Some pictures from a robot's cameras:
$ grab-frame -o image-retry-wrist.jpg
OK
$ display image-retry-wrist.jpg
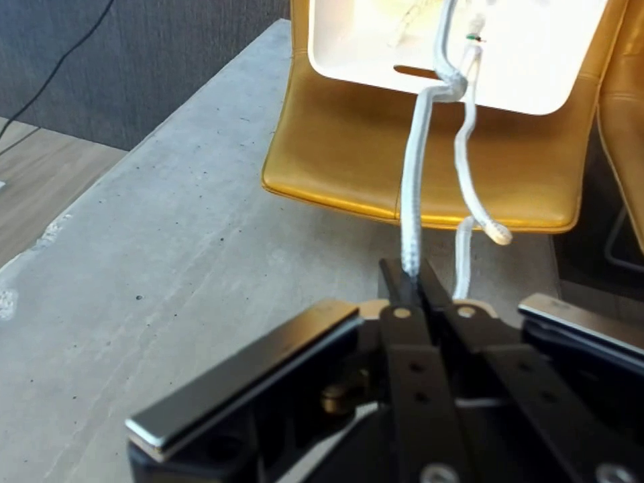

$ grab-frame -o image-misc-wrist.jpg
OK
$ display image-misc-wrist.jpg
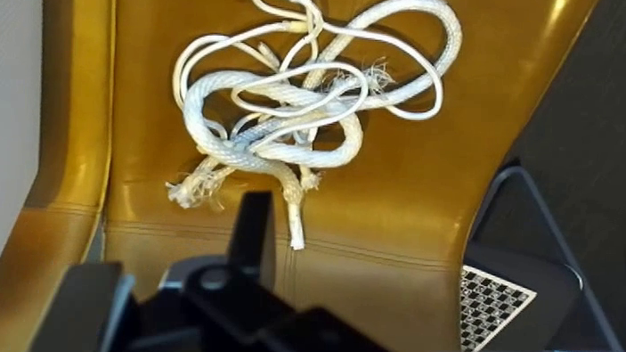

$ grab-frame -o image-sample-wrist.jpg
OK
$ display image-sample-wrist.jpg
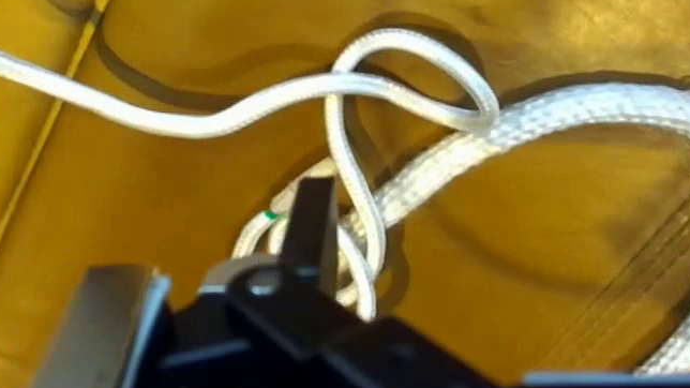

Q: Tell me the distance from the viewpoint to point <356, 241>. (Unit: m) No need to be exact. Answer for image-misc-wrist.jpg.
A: 0.76 m.
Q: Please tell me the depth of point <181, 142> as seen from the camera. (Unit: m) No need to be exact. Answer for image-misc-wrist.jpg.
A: 0.68 m.
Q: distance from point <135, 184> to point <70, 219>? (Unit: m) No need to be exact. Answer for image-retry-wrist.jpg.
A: 0.12 m.
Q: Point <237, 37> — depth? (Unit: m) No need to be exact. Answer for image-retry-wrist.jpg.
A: 1.50 m.
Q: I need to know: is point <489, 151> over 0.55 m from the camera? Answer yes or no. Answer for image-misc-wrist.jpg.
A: Yes.
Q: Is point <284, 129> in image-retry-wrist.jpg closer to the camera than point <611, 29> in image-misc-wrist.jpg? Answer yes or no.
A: Yes.
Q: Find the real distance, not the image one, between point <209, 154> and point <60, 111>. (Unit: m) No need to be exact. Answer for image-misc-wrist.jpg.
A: 0.15 m.
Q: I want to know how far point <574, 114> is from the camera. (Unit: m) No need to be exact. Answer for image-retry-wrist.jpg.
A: 0.61 m.
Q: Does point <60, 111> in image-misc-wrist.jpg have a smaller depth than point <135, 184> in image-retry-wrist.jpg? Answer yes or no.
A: Yes.
